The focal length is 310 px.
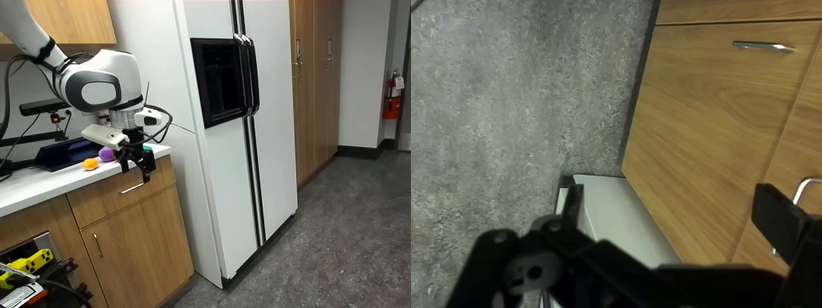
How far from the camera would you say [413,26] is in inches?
33.86

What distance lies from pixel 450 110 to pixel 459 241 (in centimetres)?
47.2

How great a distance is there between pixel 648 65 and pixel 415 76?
68.2 centimetres

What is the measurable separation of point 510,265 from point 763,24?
51.7 centimetres

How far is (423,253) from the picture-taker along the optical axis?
1091 millimetres

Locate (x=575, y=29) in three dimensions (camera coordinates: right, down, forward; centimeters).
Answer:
(-12.5, -37.9, 95.7)

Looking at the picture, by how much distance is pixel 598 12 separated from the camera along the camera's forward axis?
954 millimetres

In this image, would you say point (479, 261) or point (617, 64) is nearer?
point (479, 261)

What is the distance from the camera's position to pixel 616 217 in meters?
0.85

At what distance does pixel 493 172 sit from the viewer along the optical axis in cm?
104.4

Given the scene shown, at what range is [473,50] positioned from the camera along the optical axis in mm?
914

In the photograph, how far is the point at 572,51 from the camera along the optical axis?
3.200ft

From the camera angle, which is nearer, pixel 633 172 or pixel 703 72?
pixel 703 72

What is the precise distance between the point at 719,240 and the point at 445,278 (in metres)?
1.07

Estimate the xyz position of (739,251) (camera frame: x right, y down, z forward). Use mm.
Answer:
(183, 144, 471)

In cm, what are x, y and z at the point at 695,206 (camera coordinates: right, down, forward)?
(14.8, 9.9, 59.6)

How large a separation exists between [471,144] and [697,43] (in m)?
0.75

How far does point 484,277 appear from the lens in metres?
0.09

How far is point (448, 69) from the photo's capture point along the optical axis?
917mm

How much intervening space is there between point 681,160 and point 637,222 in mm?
260

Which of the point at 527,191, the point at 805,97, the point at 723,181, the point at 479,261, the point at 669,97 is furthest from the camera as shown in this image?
the point at 527,191

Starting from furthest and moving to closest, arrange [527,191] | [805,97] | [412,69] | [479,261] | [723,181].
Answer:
[527,191] → [412,69] → [723,181] → [805,97] → [479,261]

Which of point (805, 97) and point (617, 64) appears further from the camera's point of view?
point (617, 64)
